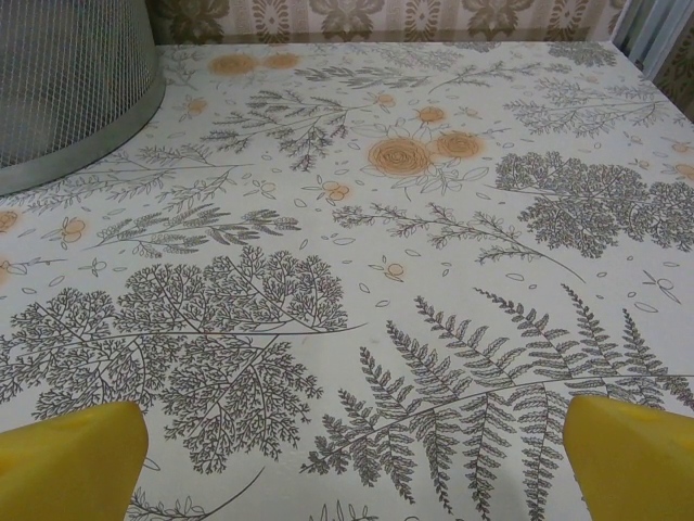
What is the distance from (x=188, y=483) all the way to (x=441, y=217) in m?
0.17

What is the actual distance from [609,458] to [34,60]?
28.4 cm

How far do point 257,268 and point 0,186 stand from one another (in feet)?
0.53

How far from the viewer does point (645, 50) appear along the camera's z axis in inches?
15.73

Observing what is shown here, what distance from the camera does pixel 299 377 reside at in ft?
0.57

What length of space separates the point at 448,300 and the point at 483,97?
0.638 feet

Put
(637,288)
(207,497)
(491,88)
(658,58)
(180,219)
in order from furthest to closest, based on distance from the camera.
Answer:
(658,58) → (491,88) → (180,219) → (637,288) → (207,497)

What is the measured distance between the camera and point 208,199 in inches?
9.61

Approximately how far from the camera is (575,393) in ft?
0.56

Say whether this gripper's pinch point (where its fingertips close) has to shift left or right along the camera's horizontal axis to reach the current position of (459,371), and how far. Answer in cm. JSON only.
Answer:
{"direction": "right", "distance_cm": 4.4}

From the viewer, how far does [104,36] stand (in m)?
0.24

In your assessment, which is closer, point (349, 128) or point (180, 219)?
point (180, 219)

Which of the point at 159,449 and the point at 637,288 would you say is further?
the point at 637,288

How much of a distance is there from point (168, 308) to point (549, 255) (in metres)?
0.19

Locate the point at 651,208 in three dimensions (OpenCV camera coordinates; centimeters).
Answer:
(17.2, -2.9, 24.0)

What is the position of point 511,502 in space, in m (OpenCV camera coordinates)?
(0.056, 0.083, 0.144)

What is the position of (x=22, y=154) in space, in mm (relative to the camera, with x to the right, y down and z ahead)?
(-183, -59, 234)

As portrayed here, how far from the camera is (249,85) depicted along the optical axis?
32.9 cm

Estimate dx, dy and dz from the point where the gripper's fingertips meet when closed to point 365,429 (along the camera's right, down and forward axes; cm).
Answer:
(0.5, 2.9, 6.7)

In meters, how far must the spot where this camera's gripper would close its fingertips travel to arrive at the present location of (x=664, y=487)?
0.06

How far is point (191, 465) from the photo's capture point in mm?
152

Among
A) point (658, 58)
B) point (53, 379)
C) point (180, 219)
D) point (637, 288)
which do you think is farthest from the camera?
point (658, 58)

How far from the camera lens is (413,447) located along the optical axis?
15.6cm

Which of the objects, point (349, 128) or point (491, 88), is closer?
point (349, 128)

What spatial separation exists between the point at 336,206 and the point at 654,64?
1.233 ft

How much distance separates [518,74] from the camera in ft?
1.13

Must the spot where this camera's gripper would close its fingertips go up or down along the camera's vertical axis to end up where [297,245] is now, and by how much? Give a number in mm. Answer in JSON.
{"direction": "up", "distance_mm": 43}
